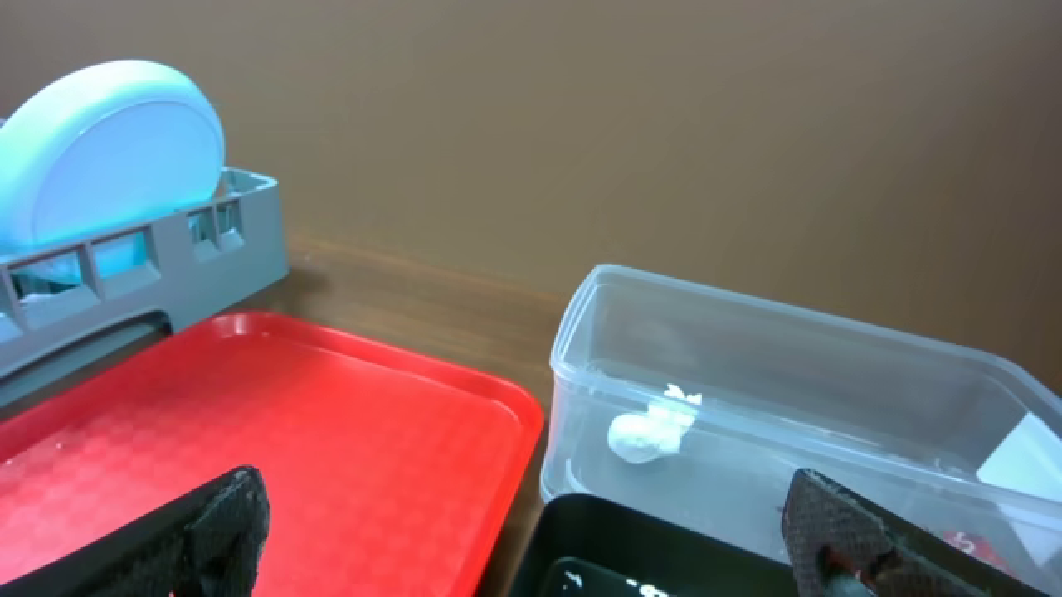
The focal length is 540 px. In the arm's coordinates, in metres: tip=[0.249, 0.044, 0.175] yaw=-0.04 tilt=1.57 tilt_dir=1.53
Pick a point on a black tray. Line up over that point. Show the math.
Black tray: pixel (606, 549)
Going straight down, the gripper lands: below the picture
Offset right in the picture ≈ 0.071 m
Offset up in the picture ≈ 0.144 m
Picture right, in the arm's axes = (cos(yaw), sin(yaw)) = (cos(-0.04), sin(-0.04)) = (0.999, -0.040)
Picture up, in the arm's axes = (-sin(yaw), cos(yaw)) = (0.040, 0.999)
Move = offset right × picture right + offset up × picture up = 0.071 × (0.999, -0.040) + 0.144 × (0.040, 0.999) = (0.077, 0.141) m
New position = tip + move = (0.249, 0.044) + (0.077, 0.141) = (0.326, 0.185) m
Length of the move = √(0.077² + 0.141²) = 0.161 m
Lined up before the move (within 0.02 m)? 0.161 ≥ 0.02, so no
